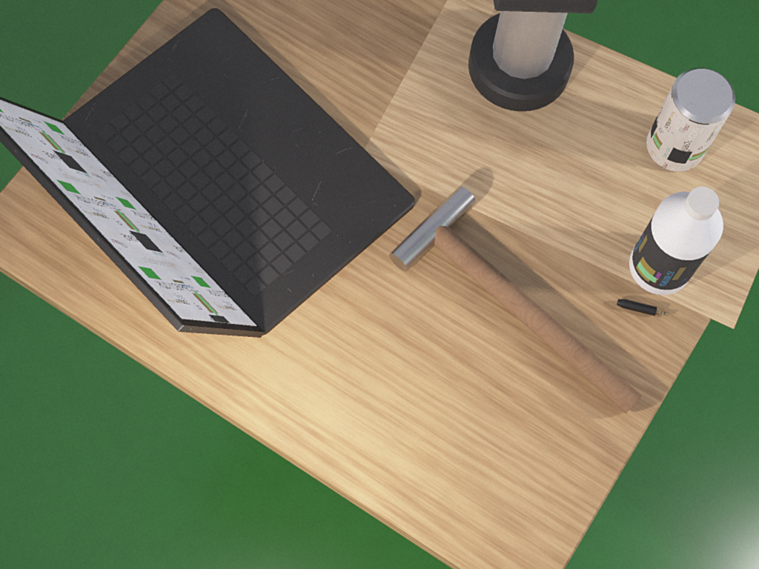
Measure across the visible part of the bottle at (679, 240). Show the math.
Physical span: about 6.7 cm
Opposite edges: (651, 220), (705, 259)
Span in the image = sqrt((705 - 651)^2 + (259 - 220)^2) = 67 px
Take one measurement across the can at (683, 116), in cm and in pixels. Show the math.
Physical span: about 6.3 cm
Opposite edges: (663, 106), (717, 133)
Span in the image = sqrt((717 - 663)^2 + (133 - 106)^2) = 60 px
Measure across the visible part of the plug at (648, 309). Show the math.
Physical span: about 5.5 cm
Opposite edges: (617, 302), (668, 314)
Span in the image = sqrt((668 - 617)^2 + (314 - 302)^2) = 52 px
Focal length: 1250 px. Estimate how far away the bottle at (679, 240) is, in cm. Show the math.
Distance = focal length * physical span / span in the image = 1250 * 6.7 / 67 = 125.0 cm
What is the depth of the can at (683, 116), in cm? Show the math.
Distance = focal length * physical span / span in the image = 1250 * 6.3 / 60 = 131.2 cm
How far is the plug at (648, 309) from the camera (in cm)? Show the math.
Distance = focal length * physical span / span in the image = 1250 * 5.5 / 52 = 132.2 cm
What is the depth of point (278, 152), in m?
1.377
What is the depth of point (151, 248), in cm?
122.8
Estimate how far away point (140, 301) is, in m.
1.322
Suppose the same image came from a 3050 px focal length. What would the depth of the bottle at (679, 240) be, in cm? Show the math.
Distance = focal length * physical span / span in the image = 3050 * 6.7 / 67 = 305.0 cm
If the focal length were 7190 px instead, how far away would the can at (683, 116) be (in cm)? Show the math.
Distance = focal length * physical span / span in the image = 7190 * 6.3 / 60 = 755.0 cm
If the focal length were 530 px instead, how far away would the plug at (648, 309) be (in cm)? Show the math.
Distance = focal length * physical span / span in the image = 530 * 5.5 / 52 = 56.1 cm
